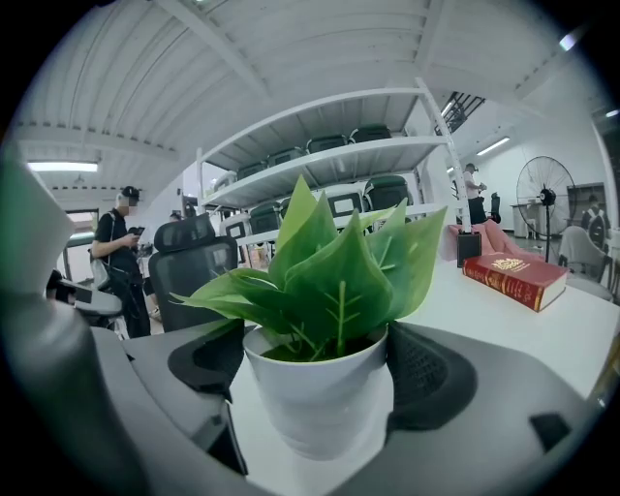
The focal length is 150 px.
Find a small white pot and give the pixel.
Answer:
(316,398)

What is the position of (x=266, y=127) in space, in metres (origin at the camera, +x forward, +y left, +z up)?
(0.976, 0.385, 0.992)

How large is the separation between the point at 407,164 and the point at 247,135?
1.429 meters

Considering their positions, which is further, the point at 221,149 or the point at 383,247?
the point at 221,149

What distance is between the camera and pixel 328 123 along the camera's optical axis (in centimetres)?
106.1

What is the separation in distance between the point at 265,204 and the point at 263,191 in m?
0.237

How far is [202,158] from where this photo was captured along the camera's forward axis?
3.567 ft

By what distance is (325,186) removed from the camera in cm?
146.7

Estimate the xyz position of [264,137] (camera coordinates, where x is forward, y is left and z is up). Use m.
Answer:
(1.095, 0.436, 0.994)

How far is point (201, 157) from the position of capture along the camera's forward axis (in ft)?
3.575

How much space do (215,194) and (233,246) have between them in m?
0.754

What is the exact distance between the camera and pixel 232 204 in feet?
4.796

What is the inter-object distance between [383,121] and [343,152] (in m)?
0.788

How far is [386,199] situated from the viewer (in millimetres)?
902

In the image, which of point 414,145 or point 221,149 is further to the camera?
point 221,149

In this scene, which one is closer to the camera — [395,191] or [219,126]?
[395,191]

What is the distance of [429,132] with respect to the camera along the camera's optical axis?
0.962m

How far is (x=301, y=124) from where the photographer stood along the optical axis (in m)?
1.029
